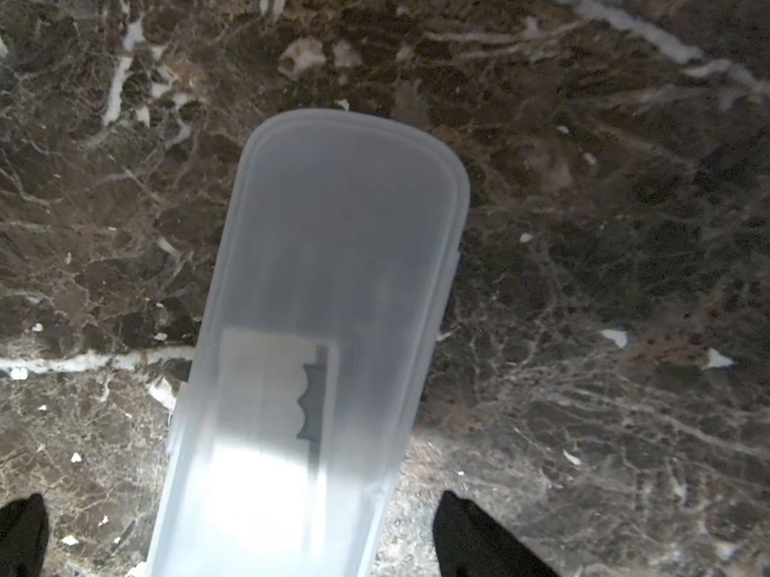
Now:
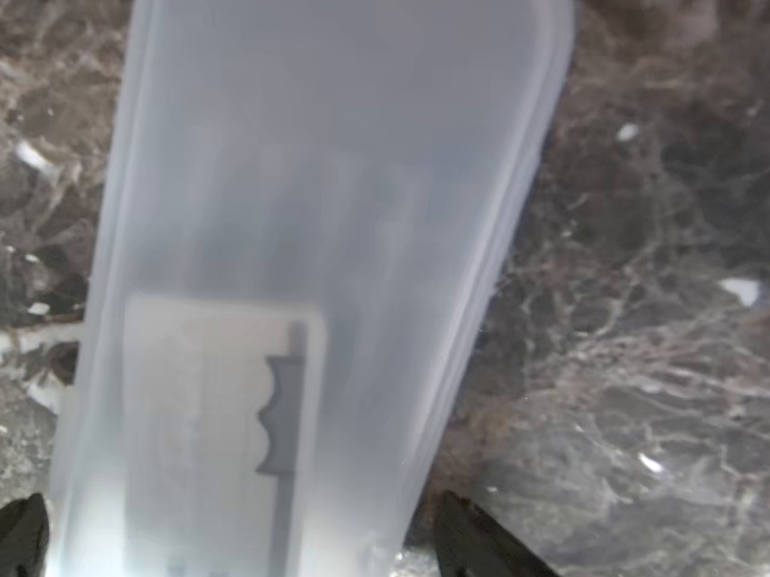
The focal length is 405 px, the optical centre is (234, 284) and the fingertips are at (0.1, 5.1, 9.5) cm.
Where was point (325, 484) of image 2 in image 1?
[341, 447]
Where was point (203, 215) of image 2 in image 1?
[270, 283]
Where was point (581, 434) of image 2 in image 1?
[519, 434]
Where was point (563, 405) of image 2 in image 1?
[504, 413]
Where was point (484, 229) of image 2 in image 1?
[428, 293]
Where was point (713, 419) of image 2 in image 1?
[612, 426]
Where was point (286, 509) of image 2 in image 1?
[315, 462]
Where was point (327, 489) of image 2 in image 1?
[342, 450]
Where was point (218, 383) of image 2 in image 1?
[275, 387]
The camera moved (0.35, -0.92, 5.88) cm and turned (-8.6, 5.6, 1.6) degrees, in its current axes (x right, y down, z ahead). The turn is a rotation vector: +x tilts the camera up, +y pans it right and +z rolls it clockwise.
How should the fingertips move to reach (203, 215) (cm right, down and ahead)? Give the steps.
Match in image 1: (270, 283)
Lens distortion: small, but non-square pixels can throw off triangulation
Estimated depth ≈ 9.2 cm
Right of the camera = (x - centre x) × depth / focal length = (203 - 234) × 9.2 / 405 = -0.7 cm
Down from the camera = (y - centre y) × depth / focal length = (215 - 284) × 9.2 / 405 = -1.6 cm
From the fingertips = (right, down, depth) - fingertips = (-0.7, -1.6, 9.2) - (0.1, 5.1, 9.5) = (-0.8, -6.7, -0.3) cm
Would closing now pinch that exact spot? no
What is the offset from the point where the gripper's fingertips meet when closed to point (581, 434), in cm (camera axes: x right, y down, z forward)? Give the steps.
Match in image 1: (519, 434)
Lens distortion: small
Corrected for the turn = (519, 434) rotated by (8.6, -5.6, -1.6) degrees = (457, 355)
Parallax in x = 457 - 581 = -124 px
Pixels from centre = 457 - 234 = 223 px
Depth = (focal length × move right - pixels from centre × move ahead) / parallax = (405 × 0.35 - 223 × 5.88) / (-124) = (141.75 - 1311.24) / (-124) = -1169.49 / (-124) = 9.4 cm
Right of the camera ≈ 8.1 cm
Down from the camera ≈ 3.3 cm
From the fingertips = (right, down, depth) - fingertips = (8.1, 3.3, 9.4) - (0.1, 5.1, 9.5) = (8.0, -1.8, -0.1) cm
Would closing now pinch that exact spot? no
